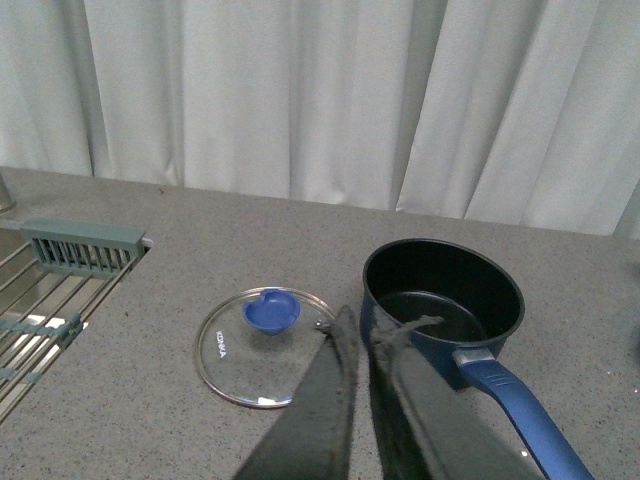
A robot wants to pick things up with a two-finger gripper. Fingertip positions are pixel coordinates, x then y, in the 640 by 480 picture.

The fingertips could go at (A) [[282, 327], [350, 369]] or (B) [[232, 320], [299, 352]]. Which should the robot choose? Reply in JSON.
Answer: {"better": "B", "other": "finger_hits_object"}

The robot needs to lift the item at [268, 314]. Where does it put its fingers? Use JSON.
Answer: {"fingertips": [[234, 330], [308, 327]]}

